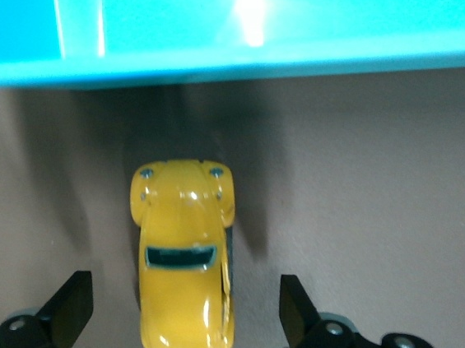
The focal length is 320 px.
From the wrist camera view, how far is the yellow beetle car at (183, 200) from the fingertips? The separation between the fingertips and the yellow beetle car at (183, 200) measures 5.9 centimeters.
